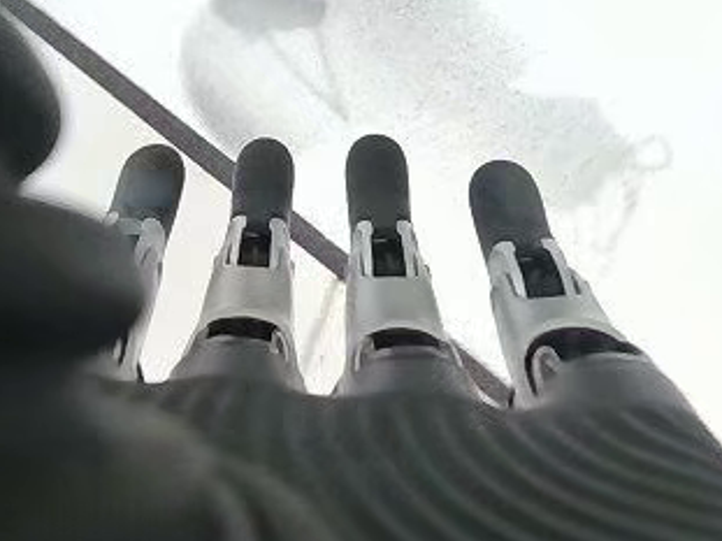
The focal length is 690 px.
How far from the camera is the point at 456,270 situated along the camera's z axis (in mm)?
616

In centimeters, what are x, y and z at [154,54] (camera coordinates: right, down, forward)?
(-17.9, -18.8, 56.6)

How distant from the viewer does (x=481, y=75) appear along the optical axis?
56.2 cm

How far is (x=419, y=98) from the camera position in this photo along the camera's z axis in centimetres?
57.2

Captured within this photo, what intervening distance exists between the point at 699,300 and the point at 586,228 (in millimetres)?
107

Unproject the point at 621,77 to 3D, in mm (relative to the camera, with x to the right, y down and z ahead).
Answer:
(201, -153, 558)

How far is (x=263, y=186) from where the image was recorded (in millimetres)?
146

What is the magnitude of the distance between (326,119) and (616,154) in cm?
23.3

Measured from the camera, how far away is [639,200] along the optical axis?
59.1cm

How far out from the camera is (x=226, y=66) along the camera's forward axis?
0.567m

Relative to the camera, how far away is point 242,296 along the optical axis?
11.6 centimetres

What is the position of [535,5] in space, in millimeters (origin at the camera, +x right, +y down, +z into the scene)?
(136, -208, 541)

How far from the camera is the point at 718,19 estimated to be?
537 mm

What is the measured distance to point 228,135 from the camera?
583 mm
